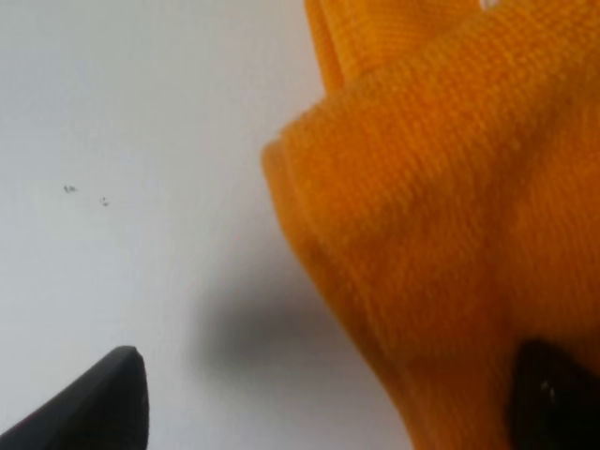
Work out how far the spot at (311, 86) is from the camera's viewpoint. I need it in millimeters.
~127 millimeters
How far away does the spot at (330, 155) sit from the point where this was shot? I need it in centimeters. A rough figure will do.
~11 centimeters
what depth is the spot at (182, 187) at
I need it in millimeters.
~135 millimeters
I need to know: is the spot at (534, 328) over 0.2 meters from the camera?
no
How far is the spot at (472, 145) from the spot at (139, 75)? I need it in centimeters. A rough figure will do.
~8 centimeters
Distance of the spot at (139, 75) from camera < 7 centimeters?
no
